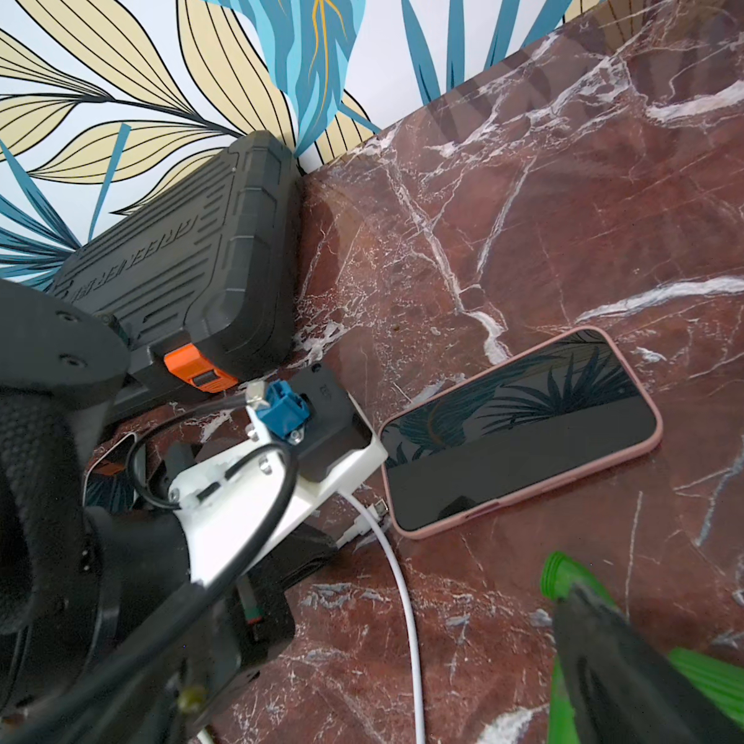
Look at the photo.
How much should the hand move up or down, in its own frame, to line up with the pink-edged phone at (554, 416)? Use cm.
3.7 centimeters down
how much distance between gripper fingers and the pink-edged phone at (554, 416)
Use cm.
16.5 centimeters
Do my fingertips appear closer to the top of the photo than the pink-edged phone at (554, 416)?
no
